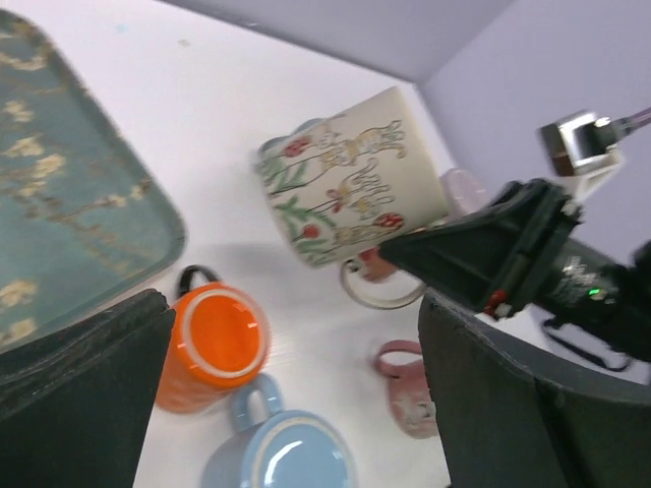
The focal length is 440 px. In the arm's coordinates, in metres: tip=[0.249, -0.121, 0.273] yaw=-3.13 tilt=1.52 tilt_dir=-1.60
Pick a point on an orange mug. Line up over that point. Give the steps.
Orange mug: pixel (220, 332)
Spot straight below the gripper: (93, 437)
Gap right in the picture ≈ 0.053 m
Gap up in the picture ≈ 0.068 m
Picture right, in the arm's axes = (cos(yaw), sin(yaw)) = (cos(-3.13), sin(-3.13)) = (-1.000, -0.012)
Picture up, in the arm's axes = (-sin(yaw), cos(yaw)) = (0.012, -1.000)
Move = gap right × picture right + gap up × picture up = 0.053 × (-1.000, -0.012) + 0.068 × (0.012, -1.000) = (-0.052, -0.069) m
Goal = tip + move = (0.249, -0.121) + (-0.052, -0.069) = (0.197, -0.190) m
Length of the move = √((-0.052)² + (-0.069)²) = 0.086 m
Already lined up (within 0.02 m)? 0.086 ≥ 0.02, so no
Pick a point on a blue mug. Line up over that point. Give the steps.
Blue mug: pixel (286, 451)
Spot straight below the gripper: (93, 437)
Gap right in the picture ≈ 0.117 m
Gap up in the picture ≈ -0.007 m
Picture right, in the arm's axes = (cos(yaw), sin(yaw)) = (cos(-3.13), sin(-3.13)) = (-1.000, -0.012)
Picture up, in the arm's axes = (-sin(yaw), cos(yaw)) = (0.012, -1.000)
Move = gap right × picture right + gap up × picture up = 0.117 × (-1.000, -0.012) + (-0.007) × (0.012, -1.000) = (-0.117, 0.006) m
Goal = tip + move = (0.249, -0.121) + (-0.117, 0.006) = (0.132, -0.115) m
Length of the move = √((-0.117)² + 0.006²) = 0.117 m
Already lined up (within 0.02 m)? 0.117 ≥ 0.02, so no
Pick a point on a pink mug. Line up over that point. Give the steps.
Pink mug: pixel (409, 399)
Spot straight below the gripper: (93, 437)
Gap right in the picture ≈ 0.312 m
Gap up in the picture ≈ 0.078 m
Picture right, in the arm's axes = (cos(yaw), sin(yaw)) = (cos(-3.13), sin(-3.13)) = (-1.000, -0.012)
Picture up, in the arm's axes = (-sin(yaw), cos(yaw)) = (0.012, -1.000)
Move = gap right × picture right + gap up × picture up = 0.312 × (-1.000, -0.012) + 0.078 × (0.012, -1.000) = (-0.311, -0.082) m
Goal = tip + move = (0.249, -0.121) + (-0.311, -0.082) = (-0.062, -0.203) m
Length of the move = √((-0.311)² + (-0.082)²) = 0.322 m
Already lined up (within 0.02 m)? 0.322 ≥ 0.02, so no
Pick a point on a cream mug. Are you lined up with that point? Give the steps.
Cream mug: pixel (352, 188)
Spot straight below the gripper: (93, 437)
Gap right in the picture ≈ 0.077 m
Gap up in the picture ≈ 0.130 m
Picture right, in the arm's axes = (cos(yaw), sin(yaw)) = (cos(-3.13), sin(-3.13)) = (-1.000, -0.012)
Picture up, in the arm's axes = (-sin(yaw), cos(yaw)) = (0.012, -1.000)
Move = gap right × picture right + gap up × picture up = 0.077 × (-1.000, -0.012) + 0.130 × (0.012, -1.000) = (-0.075, -0.131) m
Goal = tip + move = (0.249, -0.121) + (-0.075, -0.131) = (0.174, -0.252) m
Length of the move = √((-0.075)² + (-0.131)²) = 0.151 m
Lined up (within 0.02 m)? 0.151 ≥ 0.02, so no
